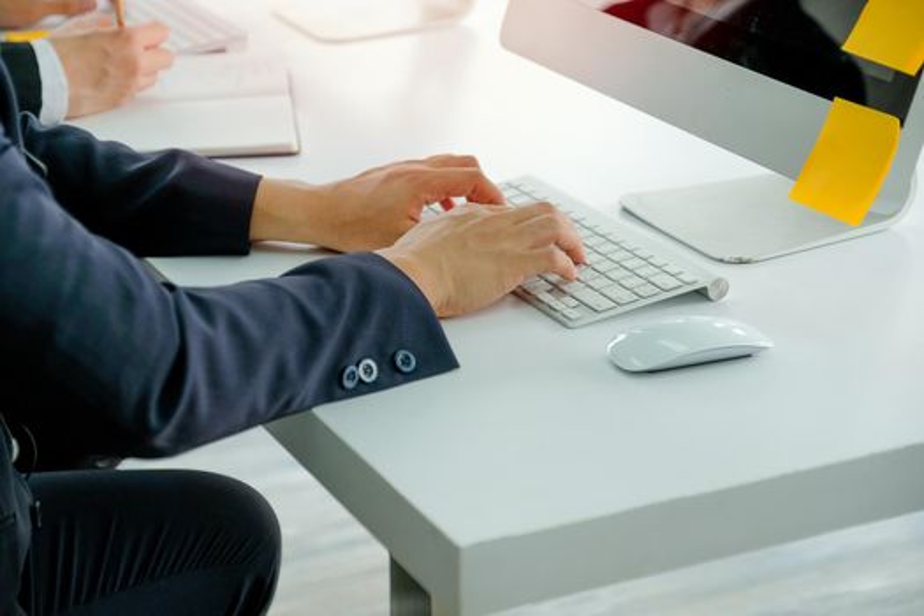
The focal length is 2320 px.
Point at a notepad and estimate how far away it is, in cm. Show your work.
Position in the image: (208, 110)
Edges: (71, 122), (291, 101)
Size in pixels = sqrt((291 - 71)^2 + (122 - 101)^2) = 221 px
Actual size: about 20.2 cm
Depth = focal length * actual size / size in pixels = 2320 * 20.2 / 221 = 212.1 cm
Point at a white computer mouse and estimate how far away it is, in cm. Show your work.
Position in the image: (685, 344)
Edges: (608, 351), (766, 337)
Size in pixels = sqrt((766 - 608)^2 + (351 - 337)^2) = 159 px
Actual size: about 11.1 cm
Depth = focal length * actual size / size in pixels = 2320 * 11.1 / 159 = 162.0 cm
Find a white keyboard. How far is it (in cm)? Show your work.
Position in the image: (608, 266)
Edges: (500, 187), (717, 300)
Size in pixels = sqrt((717 - 500)^2 + (300 - 187)^2) = 245 px
Actual size: about 18.3 cm
Depth = focal length * actual size / size in pixels = 2320 * 18.3 / 245 = 173.3 cm
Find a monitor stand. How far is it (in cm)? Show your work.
Position in the image: (743, 220)
Edges: (623, 206), (894, 220)
Size in pixels = sqrt((894 - 623)^2 + (220 - 206)^2) = 271 px
Actual size: about 22.0 cm
Depth = focal length * actual size / size in pixels = 2320 * 22.0 / 271 = 188.3 cm
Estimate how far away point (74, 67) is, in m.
2.129
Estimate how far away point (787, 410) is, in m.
1.575
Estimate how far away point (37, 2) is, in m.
2.445
